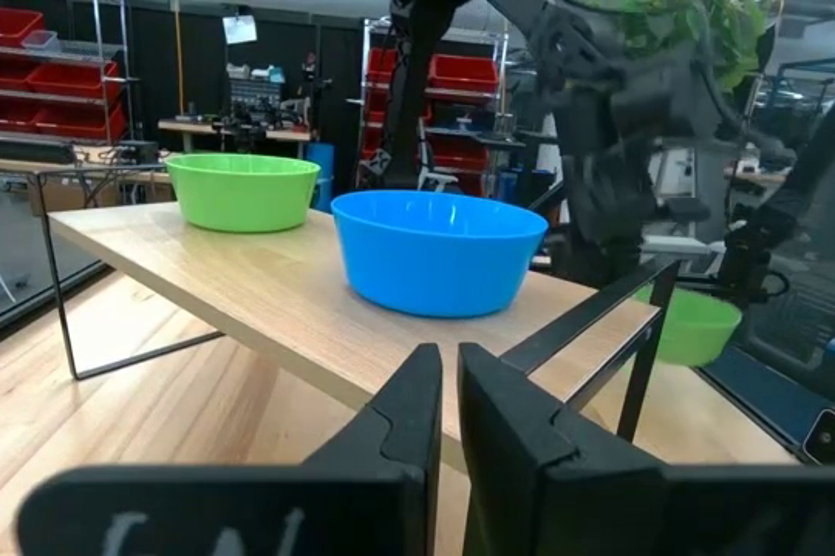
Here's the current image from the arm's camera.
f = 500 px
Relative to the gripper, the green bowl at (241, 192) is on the left.
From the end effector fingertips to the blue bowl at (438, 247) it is 0.12 m.
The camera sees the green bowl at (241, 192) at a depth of 0.36 m.
